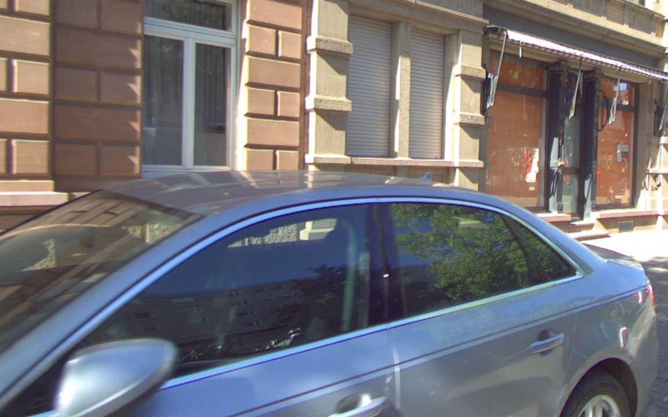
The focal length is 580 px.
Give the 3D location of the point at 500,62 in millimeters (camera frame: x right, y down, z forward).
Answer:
(3226, -2729, 10772)

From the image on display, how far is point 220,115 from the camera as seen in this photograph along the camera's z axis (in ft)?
26.5

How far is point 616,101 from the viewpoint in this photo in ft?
38.6

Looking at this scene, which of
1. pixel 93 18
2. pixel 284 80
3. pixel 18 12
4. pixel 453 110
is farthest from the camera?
pixel 453 110

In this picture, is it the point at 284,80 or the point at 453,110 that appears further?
the point at 453,110

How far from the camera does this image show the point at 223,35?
7405 millimetres

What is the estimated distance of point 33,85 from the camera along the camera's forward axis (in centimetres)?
599

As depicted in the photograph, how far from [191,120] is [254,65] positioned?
1.14 metres

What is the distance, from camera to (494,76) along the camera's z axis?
961cm

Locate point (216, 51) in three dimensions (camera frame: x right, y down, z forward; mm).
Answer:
(-1582, -2073, 7999)

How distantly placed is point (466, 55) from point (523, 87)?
214 centimetres

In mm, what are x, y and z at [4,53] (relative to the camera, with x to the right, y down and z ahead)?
(-3139, -1444, 5864)

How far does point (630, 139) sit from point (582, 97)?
247 cm

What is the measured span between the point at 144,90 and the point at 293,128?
6.18 ft

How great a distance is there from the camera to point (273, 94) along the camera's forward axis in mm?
7566

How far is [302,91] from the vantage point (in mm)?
7860

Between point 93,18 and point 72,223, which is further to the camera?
point 93,18

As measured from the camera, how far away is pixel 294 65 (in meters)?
7.69

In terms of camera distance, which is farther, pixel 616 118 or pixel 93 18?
pixel 616 118

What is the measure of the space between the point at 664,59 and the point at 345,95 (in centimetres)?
996

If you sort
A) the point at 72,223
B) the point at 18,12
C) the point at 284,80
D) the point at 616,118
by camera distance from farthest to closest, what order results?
the point at 616,118, the point at 284,80, the point at 18,12, the point at 72,223

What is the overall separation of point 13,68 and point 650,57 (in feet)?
43.1

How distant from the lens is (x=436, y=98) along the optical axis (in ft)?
30.9
